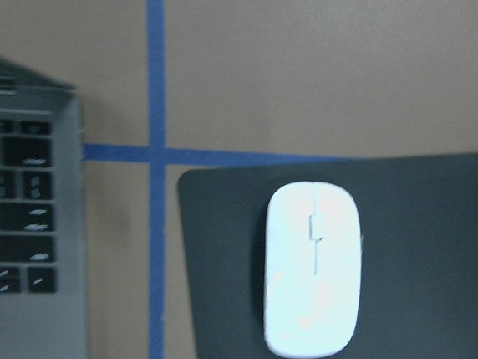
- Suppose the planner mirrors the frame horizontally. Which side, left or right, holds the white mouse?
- left
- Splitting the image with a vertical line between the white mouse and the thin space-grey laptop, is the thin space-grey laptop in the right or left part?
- left
